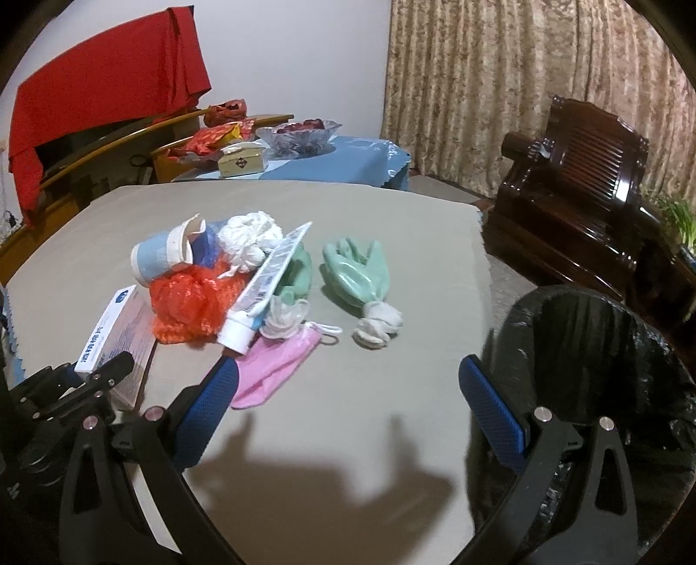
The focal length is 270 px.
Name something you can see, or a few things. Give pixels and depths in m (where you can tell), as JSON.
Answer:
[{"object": "box", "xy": [113, 335]}, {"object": "blue cloth", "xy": [344, 157], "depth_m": 0.708}, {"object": "black bag", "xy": [600, 383]}, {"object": "dark wooden chair", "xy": [574, 187]}]

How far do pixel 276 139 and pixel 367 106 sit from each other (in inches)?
73.05

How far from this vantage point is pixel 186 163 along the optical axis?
23.68 inches

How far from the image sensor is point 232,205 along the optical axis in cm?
45.2

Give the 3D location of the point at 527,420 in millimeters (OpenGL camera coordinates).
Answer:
(56, -43, -63)

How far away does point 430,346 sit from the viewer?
0.738 ft

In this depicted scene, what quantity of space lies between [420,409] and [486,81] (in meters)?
2.20

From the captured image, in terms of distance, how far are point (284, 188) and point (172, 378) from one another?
0.42m

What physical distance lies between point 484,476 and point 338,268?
21.3cm

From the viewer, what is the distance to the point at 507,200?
102.0cm

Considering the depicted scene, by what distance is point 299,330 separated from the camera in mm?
205

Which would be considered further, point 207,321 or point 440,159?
point 440,159

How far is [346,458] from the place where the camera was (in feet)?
0.50

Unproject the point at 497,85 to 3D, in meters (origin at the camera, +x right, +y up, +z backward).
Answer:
(1.084, 1.460, -1.300)

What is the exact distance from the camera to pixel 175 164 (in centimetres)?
101.3

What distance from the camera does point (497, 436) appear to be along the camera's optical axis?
0.07 meters

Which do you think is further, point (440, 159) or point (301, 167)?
point (440, 159)

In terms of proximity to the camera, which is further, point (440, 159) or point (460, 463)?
point (440, 159)
